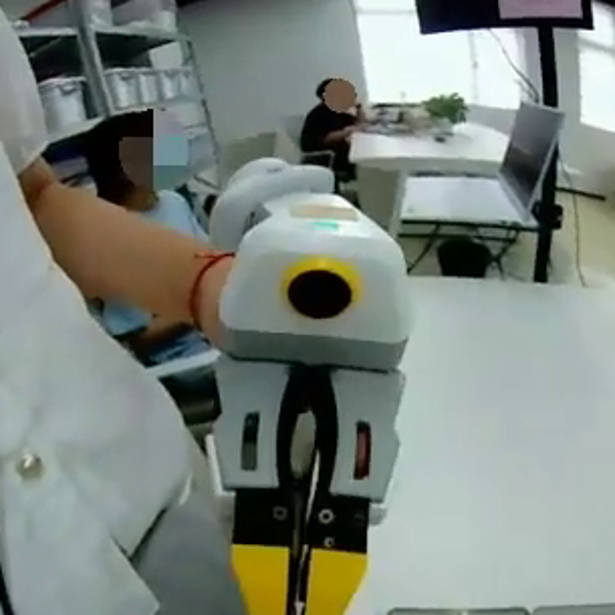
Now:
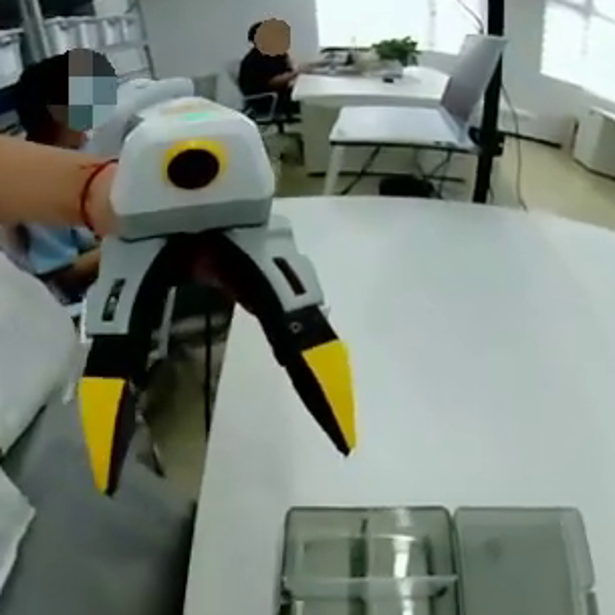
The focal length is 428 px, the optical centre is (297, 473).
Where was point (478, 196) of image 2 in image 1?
[539, 272]
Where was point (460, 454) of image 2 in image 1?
[536, 552]
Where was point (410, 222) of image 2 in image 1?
[482, 308]
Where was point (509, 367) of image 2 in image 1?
[579, 463]
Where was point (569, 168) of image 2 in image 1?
[614, 220]
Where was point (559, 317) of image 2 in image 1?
out of view
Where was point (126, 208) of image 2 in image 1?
moved
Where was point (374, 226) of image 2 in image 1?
[448, 313]
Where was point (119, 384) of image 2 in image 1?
moved
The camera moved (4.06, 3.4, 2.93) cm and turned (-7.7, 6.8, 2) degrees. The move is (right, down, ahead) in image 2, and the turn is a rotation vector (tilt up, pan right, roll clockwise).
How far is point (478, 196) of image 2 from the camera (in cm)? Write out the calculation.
Match in image 1: (539, 272)
Lens distortion: too large to triangulate
Depth by eye: about 75.3 cm
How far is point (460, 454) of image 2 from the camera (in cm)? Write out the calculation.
Match in image 1: (536, 552)
Lens distortion: too large to triangulate
Depth by eye: about 35.9 cm
